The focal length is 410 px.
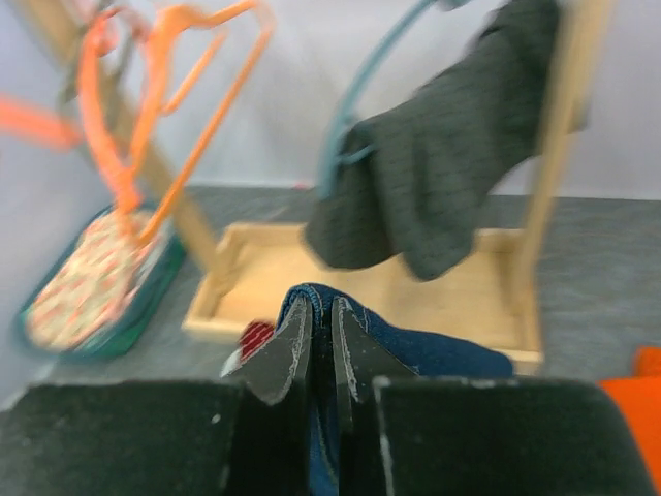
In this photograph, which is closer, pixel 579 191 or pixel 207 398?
pixel 207 398

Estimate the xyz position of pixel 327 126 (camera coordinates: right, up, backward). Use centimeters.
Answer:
(-0.1, 24.6, -81.2)

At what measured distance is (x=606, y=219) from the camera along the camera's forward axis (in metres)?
0.725

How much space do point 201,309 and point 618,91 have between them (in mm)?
769

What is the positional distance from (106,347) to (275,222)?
1.317 feet

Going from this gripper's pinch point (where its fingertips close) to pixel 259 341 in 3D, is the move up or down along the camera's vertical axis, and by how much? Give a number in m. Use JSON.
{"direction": "down", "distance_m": 0.103}

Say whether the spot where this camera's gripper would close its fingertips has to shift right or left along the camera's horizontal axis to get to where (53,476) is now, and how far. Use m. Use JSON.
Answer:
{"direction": "left", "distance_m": 0.019}

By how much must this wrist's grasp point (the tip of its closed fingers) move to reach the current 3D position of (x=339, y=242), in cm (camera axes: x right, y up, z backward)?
(1.3, 2.7, -26.5)

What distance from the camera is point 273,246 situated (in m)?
0.836

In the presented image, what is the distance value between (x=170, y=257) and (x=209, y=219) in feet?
0.503

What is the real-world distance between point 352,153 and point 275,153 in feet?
1.992

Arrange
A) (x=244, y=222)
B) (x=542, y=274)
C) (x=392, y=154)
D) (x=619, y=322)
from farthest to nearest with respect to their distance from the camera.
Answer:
(x=244, y=222)
(x=542, y=274)
(x=619, y=322)
(x=392, y=154)

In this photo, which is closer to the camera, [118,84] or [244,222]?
[118,84]

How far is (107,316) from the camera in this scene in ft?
2.316

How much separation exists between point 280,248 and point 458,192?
524 millimetres

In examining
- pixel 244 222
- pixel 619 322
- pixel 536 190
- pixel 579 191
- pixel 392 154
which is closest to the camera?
pixel 392 154

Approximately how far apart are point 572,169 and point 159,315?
83.4 cm

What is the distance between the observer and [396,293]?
0.709 m

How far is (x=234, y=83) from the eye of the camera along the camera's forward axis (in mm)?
784

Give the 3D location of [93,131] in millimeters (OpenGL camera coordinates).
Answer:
(-211, 105, -359)

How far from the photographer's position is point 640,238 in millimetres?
690

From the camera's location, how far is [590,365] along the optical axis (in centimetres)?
58.0

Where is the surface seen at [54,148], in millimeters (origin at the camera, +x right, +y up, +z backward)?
(-559, 205, -814)

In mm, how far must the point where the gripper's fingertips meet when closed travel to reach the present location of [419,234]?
237

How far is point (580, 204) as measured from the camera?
756mm

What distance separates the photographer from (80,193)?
878 millimetres

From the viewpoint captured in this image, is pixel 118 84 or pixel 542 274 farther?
pixel 542 274
